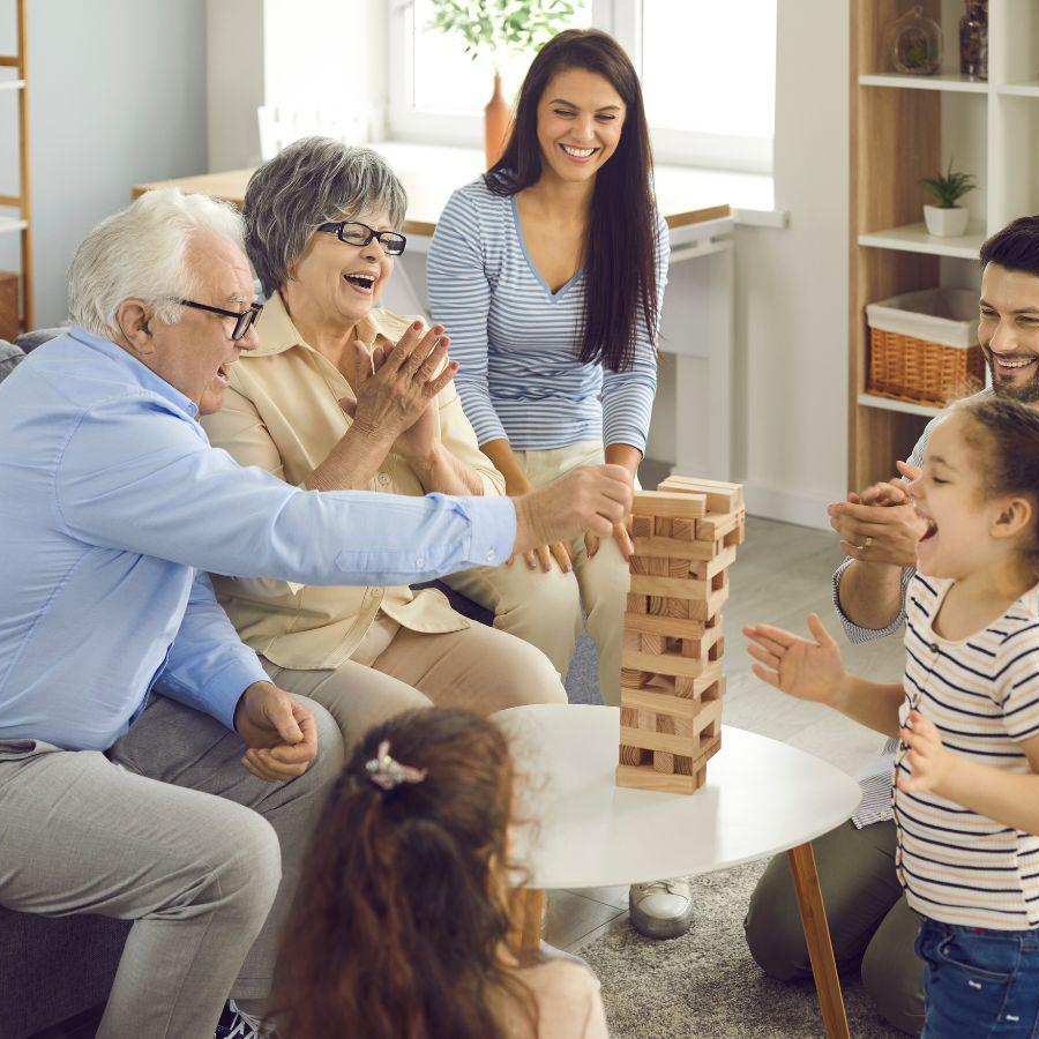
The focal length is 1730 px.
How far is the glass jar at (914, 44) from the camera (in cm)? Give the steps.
Endpoints: (913, 4), (914, 76)
Real span ≈ 15.2 cm
Apparent span = √((914 − 913)² + (76 − 4)²) = 72 px
Depth = focal length × real span / apparent span = 1730 × 15.2 / 72 = 365.2 cm
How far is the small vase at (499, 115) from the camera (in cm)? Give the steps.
Endpoints: (496, 73), (496, 163)
Real span ≈ 22.7 cm
Apparent span = 163 − 73 = 90 px
Depth = focal length × real span / apparent span = 1730 × 22.7 / 90 = 436.3 cm
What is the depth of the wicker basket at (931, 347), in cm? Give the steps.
Endpoints: (935, 287), (935, 406)
Real span ≈ 25.8 cm
Apparent span = 406 − 287 = 119 px
Depth = focal length × real span / apparent span = 1730 × 25.8 / 119 = 375.1 cm
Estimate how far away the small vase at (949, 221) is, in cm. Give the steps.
Endpoints: (924, 221), (969, 221)
Real span ≈ 9.7 cm
Apparent span = 969 − 924 = 45 px
Depth = focal length × real span / apparent span = 1730 × 9.7 / 45 = 372.9 cm
